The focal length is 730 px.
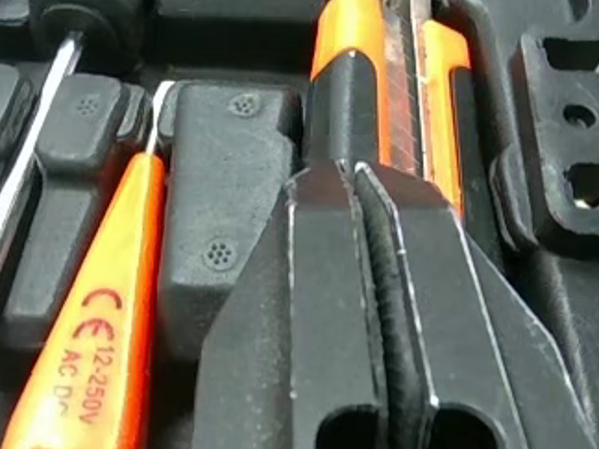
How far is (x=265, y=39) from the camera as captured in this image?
143mm

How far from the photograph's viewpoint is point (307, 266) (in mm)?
67

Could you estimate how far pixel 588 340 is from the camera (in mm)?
99

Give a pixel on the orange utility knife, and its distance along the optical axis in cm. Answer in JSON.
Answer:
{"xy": [378, 80], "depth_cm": 11.7}

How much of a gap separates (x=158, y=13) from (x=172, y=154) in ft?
0.130

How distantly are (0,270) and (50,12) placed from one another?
0.177 ft

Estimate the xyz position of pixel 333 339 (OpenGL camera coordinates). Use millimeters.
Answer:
(3, -10, -61)

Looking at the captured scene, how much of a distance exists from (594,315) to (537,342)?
42 millimetres

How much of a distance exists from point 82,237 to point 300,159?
36 mm

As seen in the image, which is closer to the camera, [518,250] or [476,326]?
[476,326]

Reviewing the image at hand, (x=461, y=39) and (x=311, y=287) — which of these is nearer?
(x=311, y=287)

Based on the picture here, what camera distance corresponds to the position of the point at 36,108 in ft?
0.419

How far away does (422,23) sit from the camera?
12.9 centimetres

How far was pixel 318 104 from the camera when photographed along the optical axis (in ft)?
0.375

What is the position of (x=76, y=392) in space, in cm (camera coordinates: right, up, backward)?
(-2.7, -2.0, -8.7)

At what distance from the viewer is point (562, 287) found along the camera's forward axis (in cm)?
10.4

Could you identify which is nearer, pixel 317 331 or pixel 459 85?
pixel 317 331

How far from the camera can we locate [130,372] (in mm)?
90
